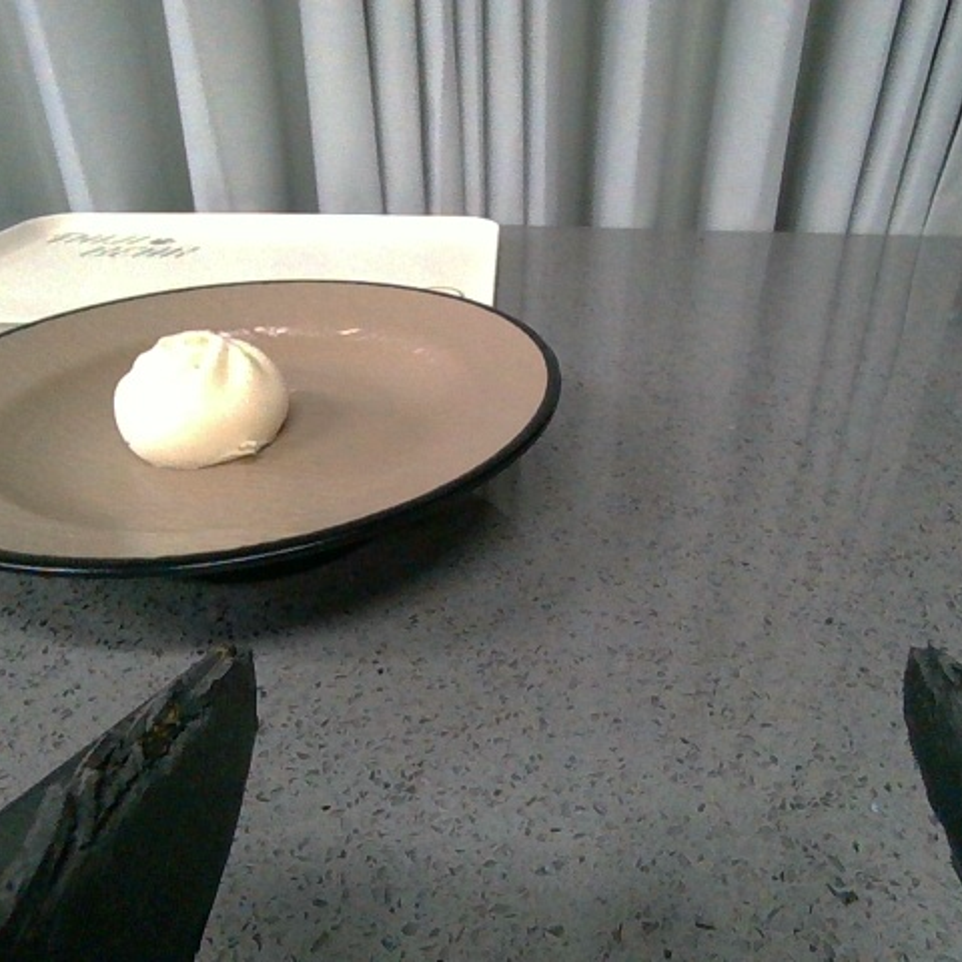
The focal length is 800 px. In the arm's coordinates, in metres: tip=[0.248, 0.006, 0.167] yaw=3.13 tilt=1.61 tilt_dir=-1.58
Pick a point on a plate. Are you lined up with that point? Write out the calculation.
Plate: at (419, 431)
Going straight down, the gripper lands: below the picture
Gap right in the picture ≈ -0.039 m
Gap up in the picture ≈ 0.192 m
Picture right, in the arm's axes = (cos(yaw), sin(yaw)) = (cos(3.13), sin(3.13)) = (-1.000, 0.012)
Picture up, in the arm's axes = (-sin(yaw), cos(yaw)) = (-0.012, -1.000)
Move = gap right · picture right + gap up · picture up = -0.039 · (-1.000, 0.012) + 0.192 · (-0.012, -1.000) = (0.037, -0.192) m
New position = tip + move = (0.248, 0.006) + (0.037, -0.192) = (0.285, -0.186) m
Distance to move = √(0.037² + (-0.192)²) = 0.196 m
Lined up (within 0.02 m)? 0.196 ≥ 0.02, so no
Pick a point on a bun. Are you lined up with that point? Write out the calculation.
Bun: at (201, 397)
Going straight down, the gripper lands: below the picture
Gap right in the picture ≈ -0.107 m
Gap up in the picture ≈ 0.167 m
Picture right, in the arm's axes = (cos(yaw), sin(yaw)) = (cos(3.13), sin(3.13)) = (-1.000, 0.012)
Picture up, in the arm's axes = (-sin(yaw), cos(yaw)) = (-0.012, -1.000)
Move = gap right · picture right + gap up · picture up = -0.107 · (-1.000, 0.012) + 0.167 · (-0.012, -1.000) = (0.105, -0.168) m
New position = tip + move = (0.248, 0.006) + (0.105, -0.168) = (0.353, -0.162) m
Distance to move = √(0.105² + (-0.168)²) = 0.198 m
Lined up (within 0.02 m)? 0.198 ≥ 0.02, so no
